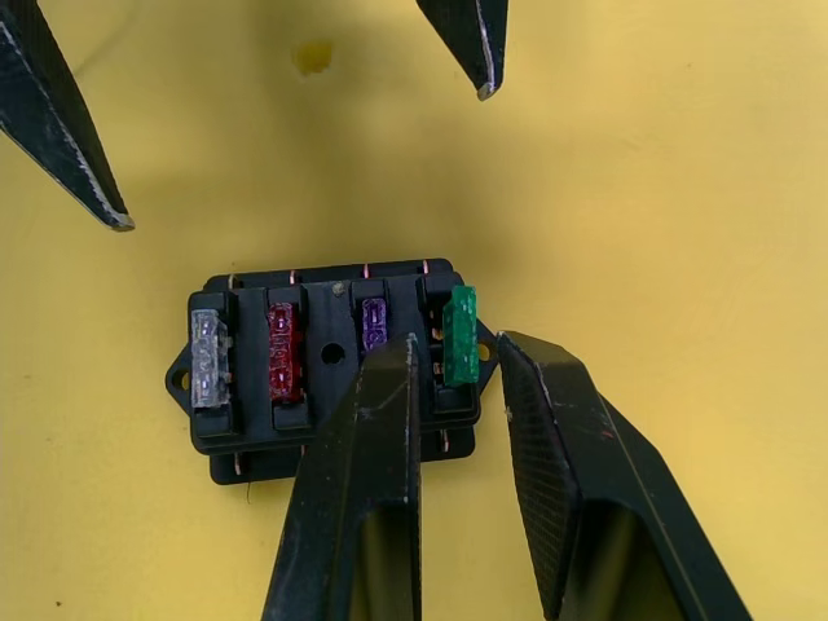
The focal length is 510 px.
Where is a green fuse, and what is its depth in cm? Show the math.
Location: (461, 362)
Opposite edges: (459, 286), (461, 384)
Size in the image = √((461 - 459)² + (384 - 286)²) = 98 px
Physical size ≈ 2.1 cm
Depth = focal length × physical size / size in the image = 510 × 2.1 / 98 = 10.9 cm
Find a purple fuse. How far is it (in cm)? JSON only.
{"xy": [375, 330], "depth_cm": 10.7}
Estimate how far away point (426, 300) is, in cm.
11.6
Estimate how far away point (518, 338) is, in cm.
10.7
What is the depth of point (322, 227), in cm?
13.6
